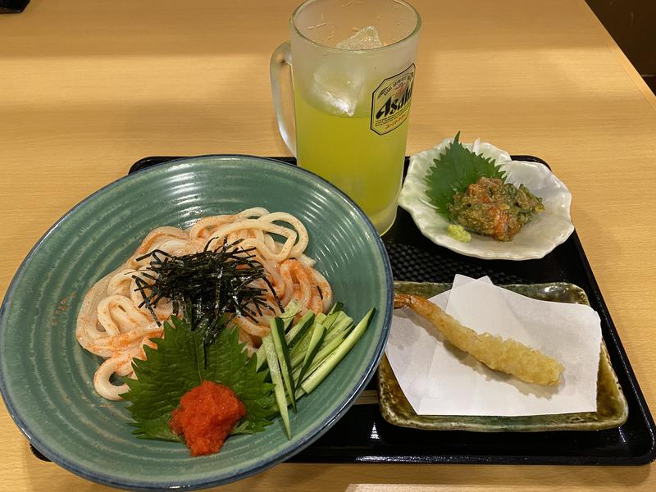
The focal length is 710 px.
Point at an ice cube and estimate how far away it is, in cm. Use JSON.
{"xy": [338, 89], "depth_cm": 46.2}
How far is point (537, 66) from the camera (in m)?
0.718
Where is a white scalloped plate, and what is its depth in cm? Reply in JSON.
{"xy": [482, 245], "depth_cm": 51.5}
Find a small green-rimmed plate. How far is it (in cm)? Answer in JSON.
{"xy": [533, 422], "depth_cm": 41.5}
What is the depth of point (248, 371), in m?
0.404
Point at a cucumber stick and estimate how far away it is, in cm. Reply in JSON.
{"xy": [277, 382], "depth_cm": 40.1}
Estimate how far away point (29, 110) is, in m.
0.662
